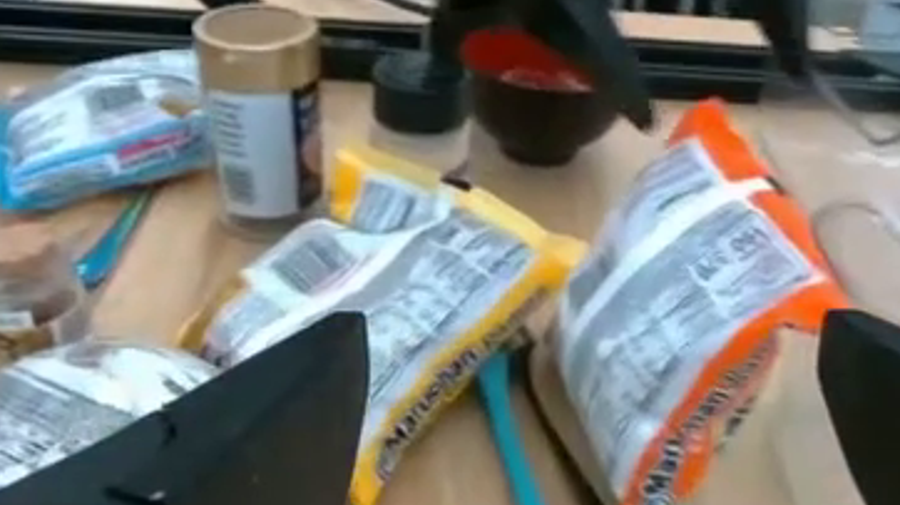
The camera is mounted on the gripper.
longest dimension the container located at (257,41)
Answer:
112 mm.
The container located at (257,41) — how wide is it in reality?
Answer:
52 mm.
